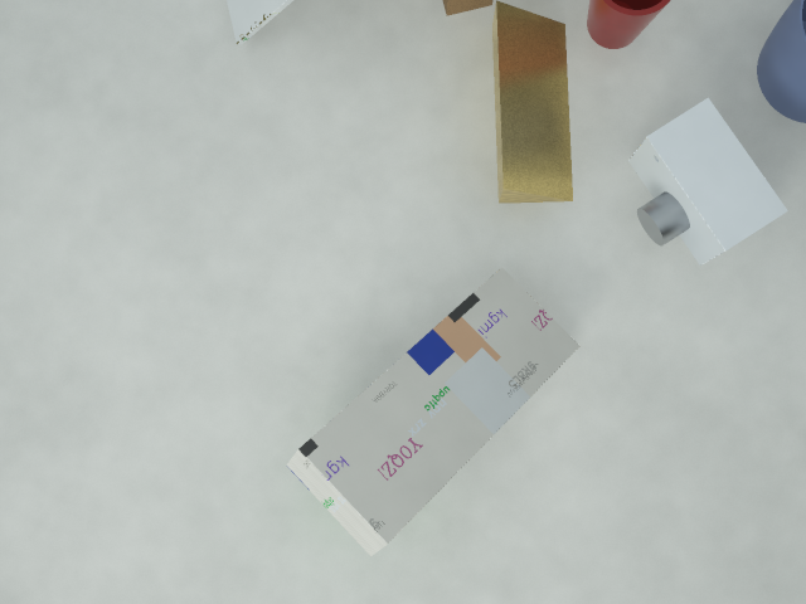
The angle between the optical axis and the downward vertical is 7 degrees.
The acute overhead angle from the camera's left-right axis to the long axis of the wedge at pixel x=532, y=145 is 89 degrees.
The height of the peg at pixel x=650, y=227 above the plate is 2 cm.
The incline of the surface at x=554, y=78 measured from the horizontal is 40 degrees.
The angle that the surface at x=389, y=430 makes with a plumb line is 63 degrees.
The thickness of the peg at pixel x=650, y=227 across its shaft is 3 cm.
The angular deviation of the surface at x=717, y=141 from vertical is 90 degrees.
